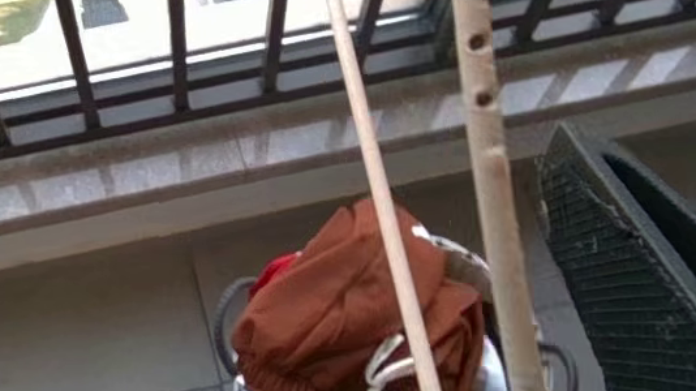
Is the spot at (611, 93) or is the garment located at (340, 351) the farther one from the camera?
the spot at (611, 93)
What is the direct line distance between the garment located at (340, 351) and the spot at (89, 299)?
~2.0 feet
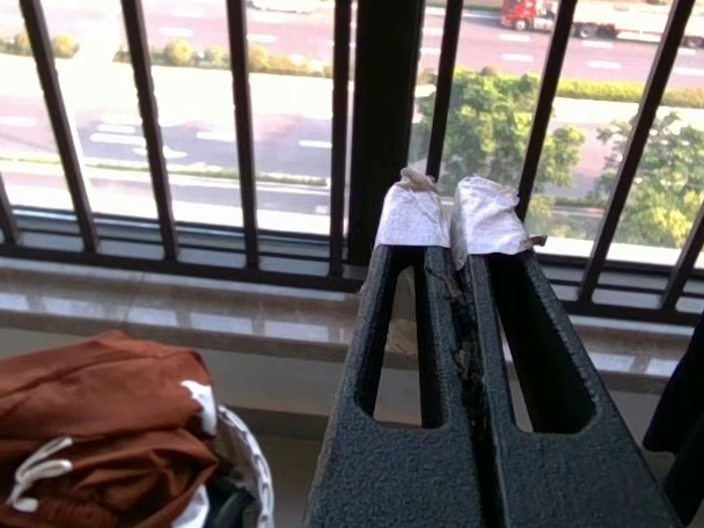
Is the rust-brown garment located at (66, 469) or is the spot at (572, 213) the farther one from the camera?
the spot at (572, 213)
What is the direct line distance between the rust-brown garment located at (66, 469) and the laundry basket located at (247, 491)?
~0.6 feet
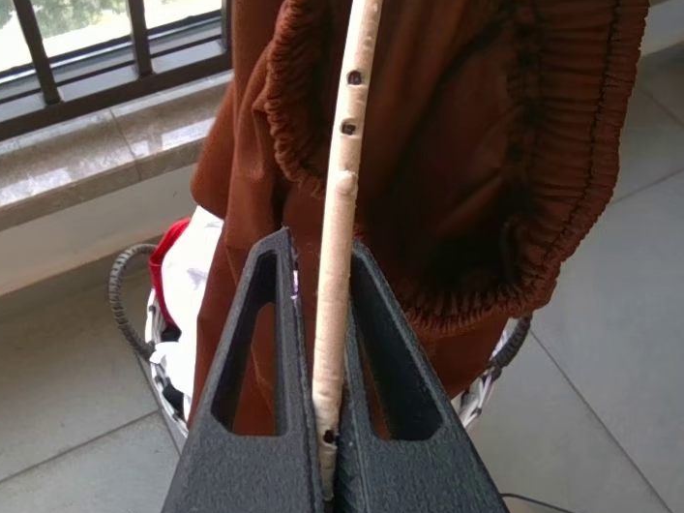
Is the spot at (56, 96) or is the spot at (638, 175) the farther one from the camera?
the spot at (638, 175)
What is the direct line distance between the spot at (638, 175) and the spot at (660, 319)?
~1.0 feet
